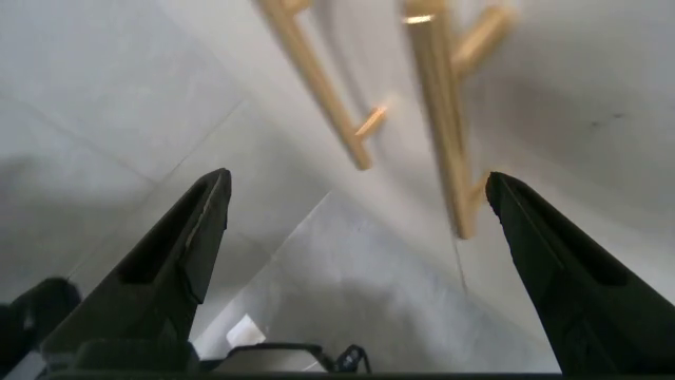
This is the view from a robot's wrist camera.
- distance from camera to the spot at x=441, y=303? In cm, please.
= 67.9
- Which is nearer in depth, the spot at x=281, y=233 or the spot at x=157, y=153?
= spot at x=157, y=153
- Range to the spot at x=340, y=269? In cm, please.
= 79.6
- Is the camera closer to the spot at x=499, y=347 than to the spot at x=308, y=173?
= Yes.
